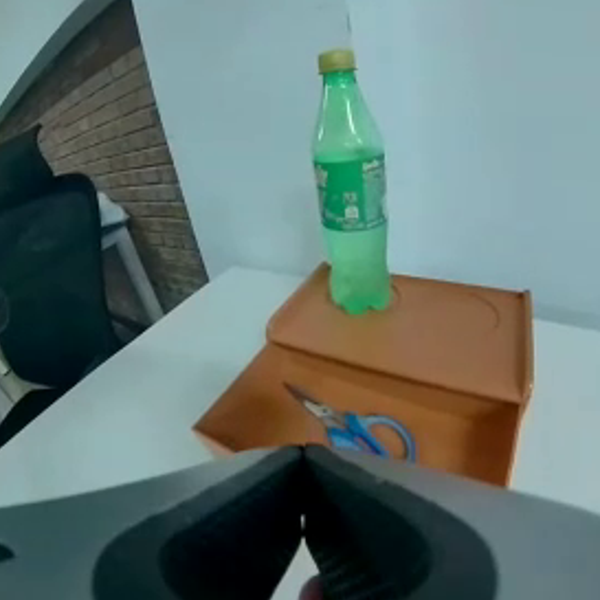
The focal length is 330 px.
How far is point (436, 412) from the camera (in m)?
0.284
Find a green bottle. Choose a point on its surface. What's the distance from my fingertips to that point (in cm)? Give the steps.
Where the fingertips would meet: pixel (284, 444), depth: about 10.7 cm
Green bottle: pixel (352, 187), depth: about 25.6 cm
Forward = object depth - fingertip depth = 25.6 - 10.7 = 14.9 cm
Right of the fingertips: about 4.5 cm
Down from the fingertips: about -13.4 cm
Distance = sqrt(forward^2 + right^2 + down^2) = sqrt(14.9^2 + 4.5^2 + (-13.4)^2) = 20.5 cm
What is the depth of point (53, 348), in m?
0.793
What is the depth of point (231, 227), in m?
0.601
